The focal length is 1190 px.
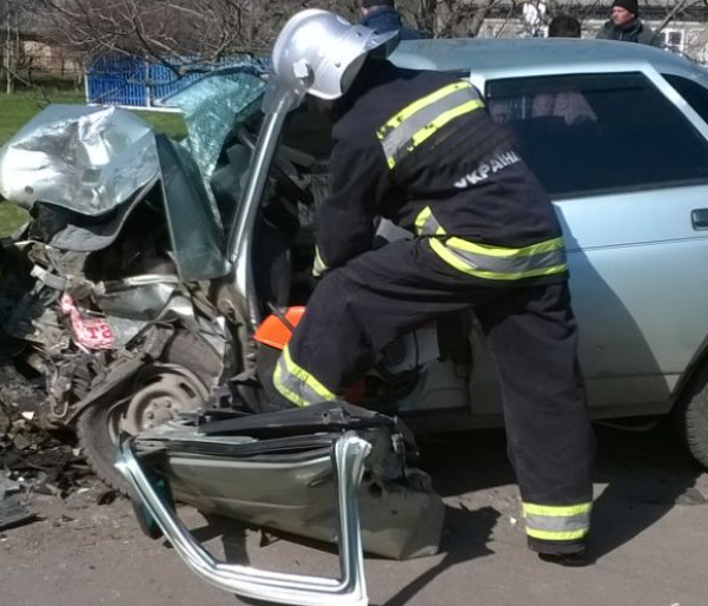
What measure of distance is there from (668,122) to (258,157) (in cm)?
160

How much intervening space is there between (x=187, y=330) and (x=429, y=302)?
1071 mm

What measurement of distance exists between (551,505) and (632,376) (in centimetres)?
73

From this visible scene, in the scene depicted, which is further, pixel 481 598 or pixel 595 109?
pixel 595 109

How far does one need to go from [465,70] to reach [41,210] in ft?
5.95

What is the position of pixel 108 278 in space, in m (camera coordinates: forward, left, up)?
(4.72, 0.97, 0.10)

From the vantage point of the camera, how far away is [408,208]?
4.00m

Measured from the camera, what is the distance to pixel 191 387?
4.56 meters

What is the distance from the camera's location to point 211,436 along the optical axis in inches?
152

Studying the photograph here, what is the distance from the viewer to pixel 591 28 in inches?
356

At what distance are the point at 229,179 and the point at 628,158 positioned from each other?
159cm

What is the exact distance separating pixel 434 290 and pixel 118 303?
1.38 m

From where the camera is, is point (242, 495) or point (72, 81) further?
point (72, 81)

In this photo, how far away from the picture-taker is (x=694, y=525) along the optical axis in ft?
14.8

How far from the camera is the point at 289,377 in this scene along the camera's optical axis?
13.4 ft

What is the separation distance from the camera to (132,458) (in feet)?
12.6

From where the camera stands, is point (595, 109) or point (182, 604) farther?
point (595, 109)

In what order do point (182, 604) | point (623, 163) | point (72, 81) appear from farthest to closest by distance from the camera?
point (72, 81) → point (623, 163) → point (182, 604)

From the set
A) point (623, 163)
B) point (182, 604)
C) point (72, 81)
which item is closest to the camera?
point (182, 604)

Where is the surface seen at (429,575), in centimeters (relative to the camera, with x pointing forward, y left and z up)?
(405, -26, -92)

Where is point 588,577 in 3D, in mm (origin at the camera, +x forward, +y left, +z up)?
(4074, -802, -937)

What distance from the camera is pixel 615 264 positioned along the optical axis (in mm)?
4374

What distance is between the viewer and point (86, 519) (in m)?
4.46
